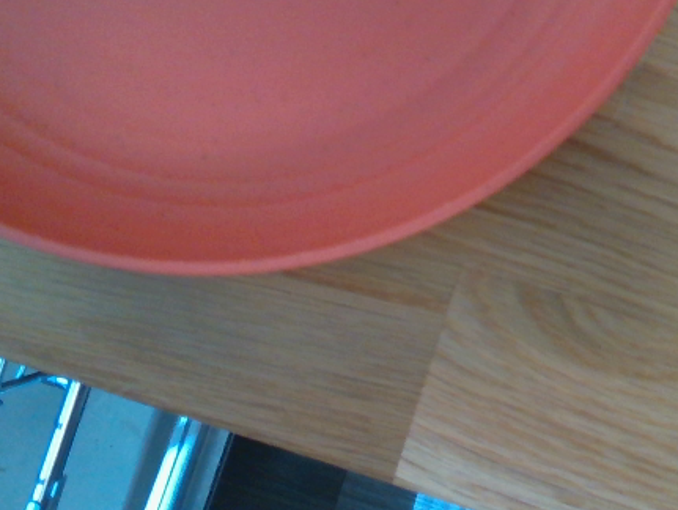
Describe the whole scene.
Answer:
A round, coral-red dish with faint rings rests on a wooden surface with visible grain and joined sections. Past the edge of the wood, there are shiny metal bars and a dark area at the lower left. The dish is cut off by the top and left of the picture.
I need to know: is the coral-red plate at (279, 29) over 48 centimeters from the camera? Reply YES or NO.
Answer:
NO.
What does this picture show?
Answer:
It shows part of a coral-red plate on a light wooden surface, with some shiny metal visible below the edge.
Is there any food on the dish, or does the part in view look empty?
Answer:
The part in view looks empty.
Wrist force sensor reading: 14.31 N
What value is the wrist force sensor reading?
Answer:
14.31 N
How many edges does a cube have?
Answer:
Twelve edges
